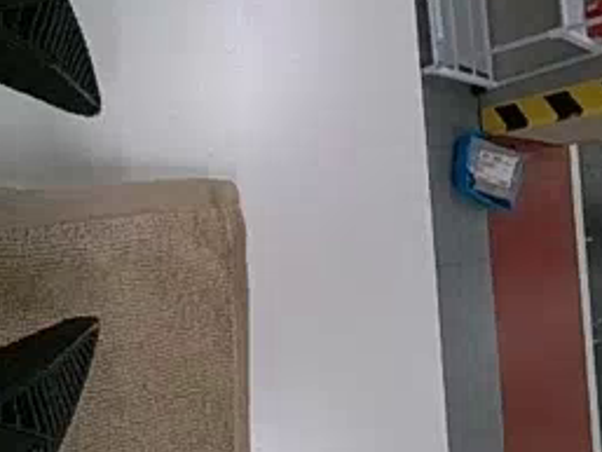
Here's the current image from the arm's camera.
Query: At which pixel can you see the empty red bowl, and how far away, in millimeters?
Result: I can't spot any empty red bowl.
Query: distance from camera to the towel near column 153, row 289?
Result: Its depth is about 235 millimeters.
